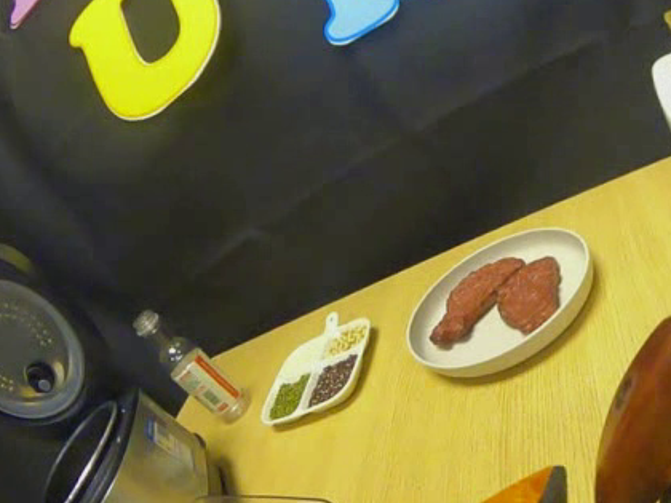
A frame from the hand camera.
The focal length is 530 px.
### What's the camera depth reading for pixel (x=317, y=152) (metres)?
The camera sees pixel (x=317, y=152) at a depth of 0.802 meters.

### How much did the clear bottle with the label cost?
The photo can't tell us what the bottle cost.

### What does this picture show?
It shows a tilted view of a wooden table with food-like items in dishes, a clear bottle and a kitchen appliance, set against a dark backdrop.

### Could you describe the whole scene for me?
A light wood-grain table stands in front of a dark cloth backdrop with colourful shapes on it, all seen at a tilt. On the table are a pale oval dish with two reddish-brown pieces that look like meat, a white divided dish of green, dark and pale grains or beans, and a clear bottle with a label. A dark and metallic appliance sits at the left, and orange and brown objects are partly visible at the lower right.

